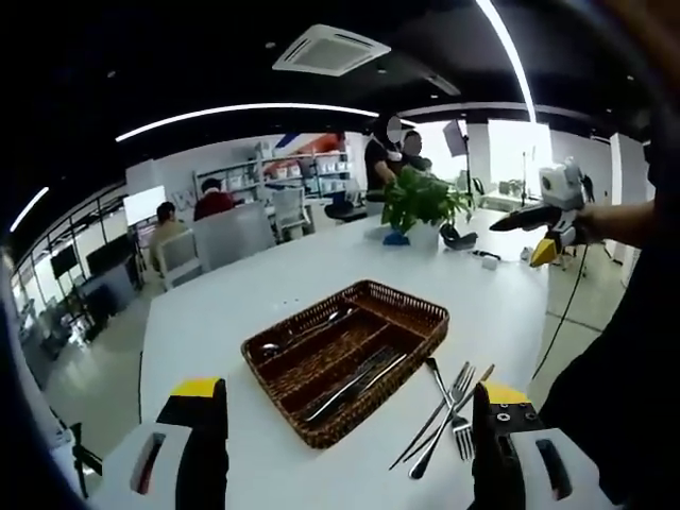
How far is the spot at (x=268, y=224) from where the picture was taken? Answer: 48.2 inches
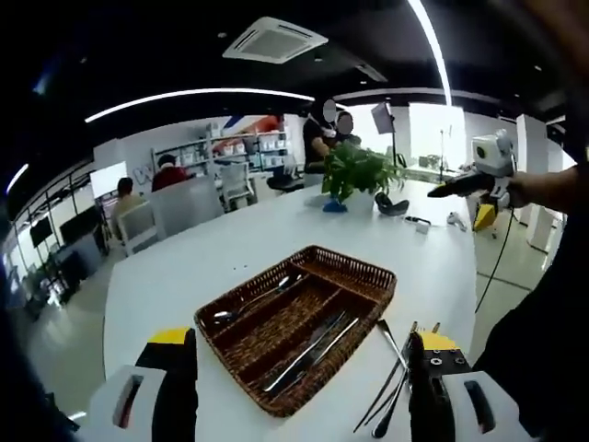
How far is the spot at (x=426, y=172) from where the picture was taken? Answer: 99.4 inches
